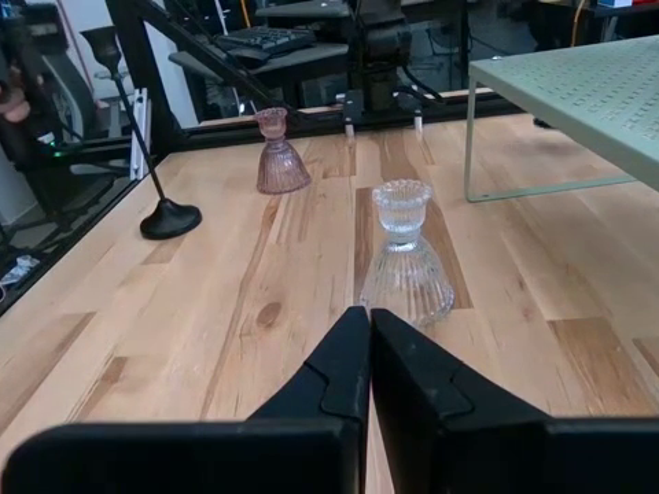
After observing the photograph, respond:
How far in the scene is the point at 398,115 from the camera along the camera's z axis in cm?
70.1

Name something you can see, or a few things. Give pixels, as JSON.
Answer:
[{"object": "clear holder", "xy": [407, 264]}]

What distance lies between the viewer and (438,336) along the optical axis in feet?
1.017

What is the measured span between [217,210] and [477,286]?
323 millimetres

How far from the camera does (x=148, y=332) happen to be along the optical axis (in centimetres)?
35.7

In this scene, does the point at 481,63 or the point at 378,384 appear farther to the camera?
the point at 481,63

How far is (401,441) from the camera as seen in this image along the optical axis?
7.6cm

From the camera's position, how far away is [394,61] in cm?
67.6

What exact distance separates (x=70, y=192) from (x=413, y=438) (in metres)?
0.720

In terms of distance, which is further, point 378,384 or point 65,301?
point 65,301

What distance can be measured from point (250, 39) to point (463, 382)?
133.0cm

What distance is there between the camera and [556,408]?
249 mm

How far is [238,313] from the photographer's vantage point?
362 millimetres

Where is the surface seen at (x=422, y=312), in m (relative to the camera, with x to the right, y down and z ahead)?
(0.068, 0.048, 0.329)

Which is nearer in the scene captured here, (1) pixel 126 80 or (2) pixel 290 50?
(1) pixel 126 80

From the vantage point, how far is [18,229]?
565 mm

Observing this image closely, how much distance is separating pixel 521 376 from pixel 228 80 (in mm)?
634

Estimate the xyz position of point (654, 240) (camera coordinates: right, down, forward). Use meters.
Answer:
(0.274, -0.005, 0.372)
